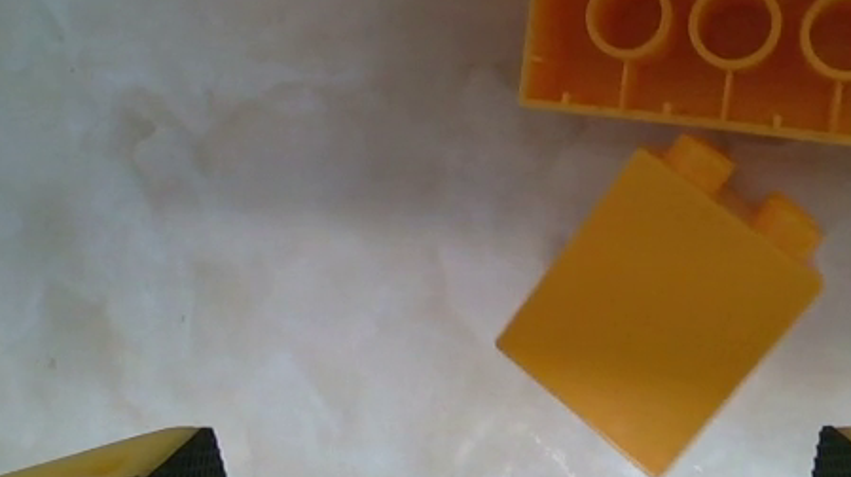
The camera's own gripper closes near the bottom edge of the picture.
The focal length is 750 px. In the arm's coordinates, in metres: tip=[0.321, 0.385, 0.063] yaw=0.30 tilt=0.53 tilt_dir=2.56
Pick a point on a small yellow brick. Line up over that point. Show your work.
Small yellow brick: pixel (662, 305)
Spot straight below the gripper: (566, 411)
Error right in the image ≈ 0.014 m
Error up in the image ≈ 0.018 m
Image right, in the arm's axes = (cos(yaw), sin(yaw)) = (cos(0.30), sin(0.30)) = (0.955, 0.296)
Image up, in the arm's axes = (-sin(yaw), cos(yaw)) = (-0.296, 0.955)
Move = error right · image right + error up · image up = 0.014 · (0.955, 0.296) + 0.018 · (-0.296, 0.955) = (0.008, 0.021) m
New position = tip + move = (0.321, 0.385) + (0.008, 0.021) = (0.329, 0.406) m
Distance to move = √(0.008² + 0.021²) = 0.022 m
Lined up already (within 0.02 m)? 0.022 ≥ 0.02, so no
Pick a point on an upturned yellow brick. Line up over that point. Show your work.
Upturned yellow brick: pixel (757, 29)
Spot straight below the gripper: (566, 411)
Error right in the image ≈ 0.026 m
Error up in the image ≈ 0.059 m
Image right, in the arm's axes = (cos(yaw), sin(yaw)) = (cos(0.30), sin(0.30)) = (0.955, 0.296)
Image up, in the arm's axes = (-sin(yaw), cos(yaw)) = (-0.296, 0.955)
Move = error right · image right + error up · image up = 0.026 · (0.955, 0.296) + 0.059 · (-0.296, 0.955) = (0.007, 0.064) m
New position = tip + move = (0.321, 0.385) + (0.007, 0.064) = (0.328, 0.449) m
Distance to move = √(0.007² + 0.064²) = 0.064 m
Lined up already (within 0.02 m)? 0.064 ≥ 0.02, so no
